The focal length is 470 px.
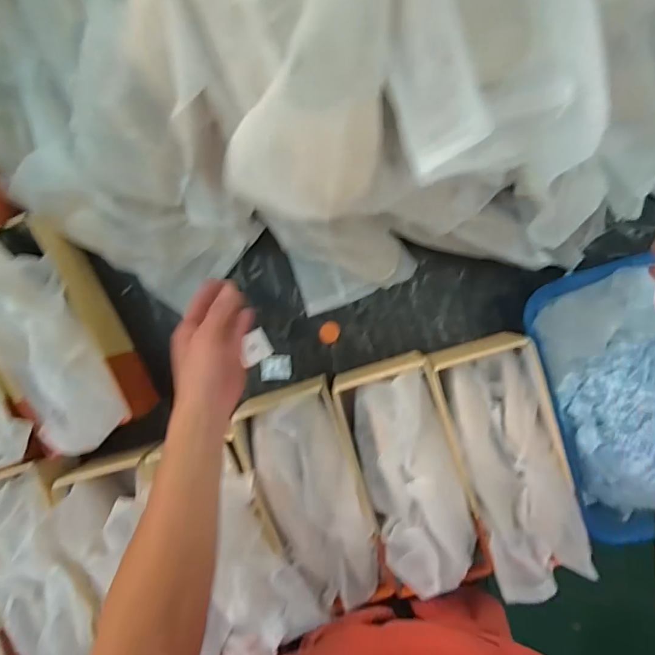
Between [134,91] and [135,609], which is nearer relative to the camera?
[135,609]

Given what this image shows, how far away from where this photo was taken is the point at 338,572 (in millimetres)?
583

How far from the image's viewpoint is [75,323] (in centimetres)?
55.4

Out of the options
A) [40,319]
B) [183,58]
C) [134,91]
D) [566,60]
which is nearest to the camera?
[566,60]

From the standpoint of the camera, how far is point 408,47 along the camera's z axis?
1.086ft

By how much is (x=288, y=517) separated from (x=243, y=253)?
34.8cm

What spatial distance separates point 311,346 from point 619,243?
435 millimetres

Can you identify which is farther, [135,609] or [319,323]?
[319,323]

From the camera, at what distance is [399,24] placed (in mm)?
330

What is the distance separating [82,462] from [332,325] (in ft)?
1.338

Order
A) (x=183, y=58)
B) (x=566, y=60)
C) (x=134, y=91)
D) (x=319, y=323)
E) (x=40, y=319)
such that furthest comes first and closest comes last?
(x=319, y=323)
(x=40, y=319)
(x=134, y=91)
(x=183, y=58)
(x=566, y=60)

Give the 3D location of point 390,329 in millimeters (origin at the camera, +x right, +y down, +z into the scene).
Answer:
(88, 3, 651)

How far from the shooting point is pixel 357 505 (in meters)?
0.566

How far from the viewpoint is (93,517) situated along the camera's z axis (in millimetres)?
589

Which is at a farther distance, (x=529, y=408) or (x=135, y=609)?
(x=529, y=408)

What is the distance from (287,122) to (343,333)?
36.2 cm

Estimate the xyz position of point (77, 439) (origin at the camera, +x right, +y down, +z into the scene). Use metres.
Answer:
(-0.304, 0.136, 0.570)

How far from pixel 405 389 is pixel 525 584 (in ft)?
0.878

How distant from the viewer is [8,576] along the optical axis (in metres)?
0.589

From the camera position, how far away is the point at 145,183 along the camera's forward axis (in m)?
0.537

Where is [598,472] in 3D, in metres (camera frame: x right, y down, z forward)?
(0.338, 0.181, 0.583)

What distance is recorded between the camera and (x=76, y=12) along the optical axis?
0.452 meters

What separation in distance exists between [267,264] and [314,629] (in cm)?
46.7
